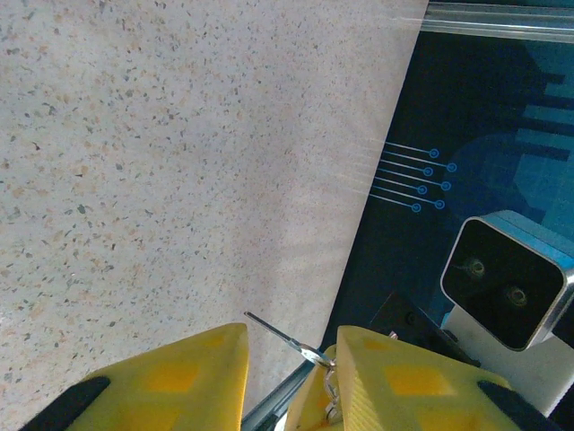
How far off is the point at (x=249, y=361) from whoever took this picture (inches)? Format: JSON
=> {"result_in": 15.6}
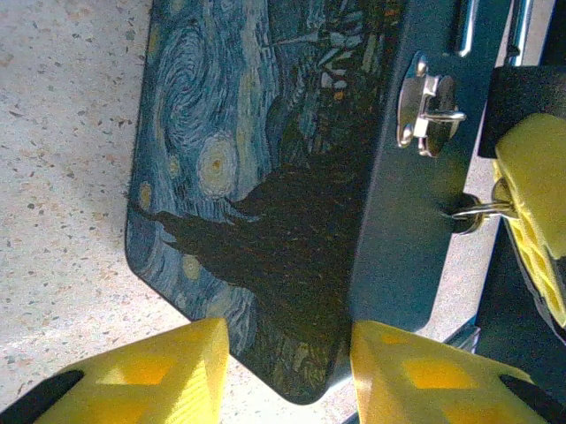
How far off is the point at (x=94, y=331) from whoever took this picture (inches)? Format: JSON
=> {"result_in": 6.9}
